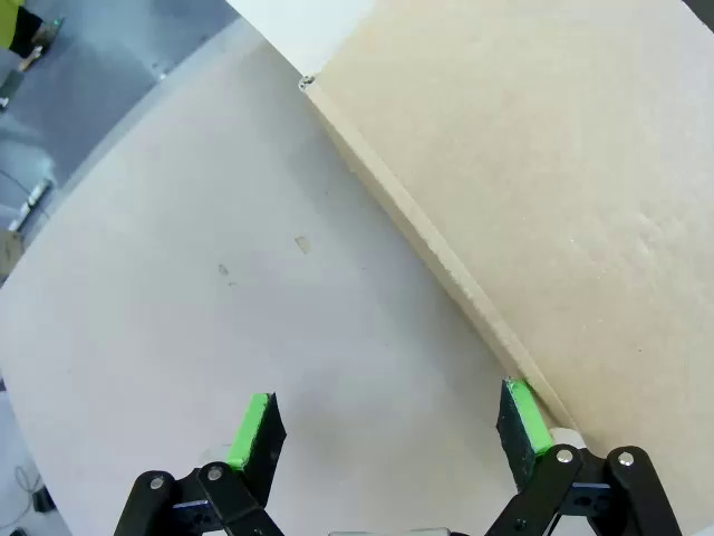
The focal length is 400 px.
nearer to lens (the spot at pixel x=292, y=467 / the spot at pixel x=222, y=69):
spot at pixel x=292, y=467
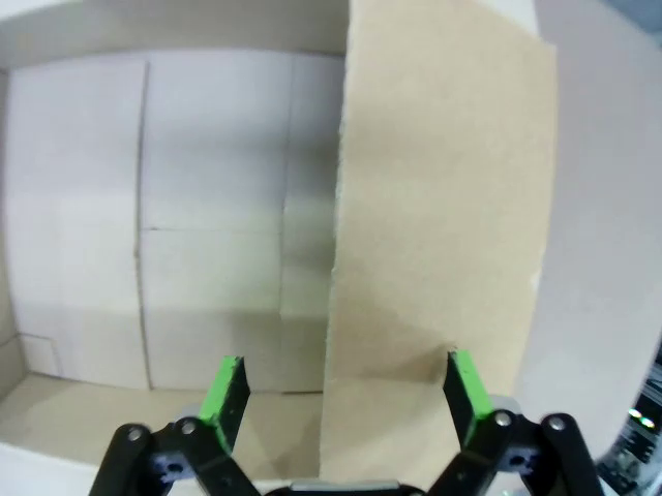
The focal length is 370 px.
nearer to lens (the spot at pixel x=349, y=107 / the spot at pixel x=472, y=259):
spot at pixel x=349, y=107
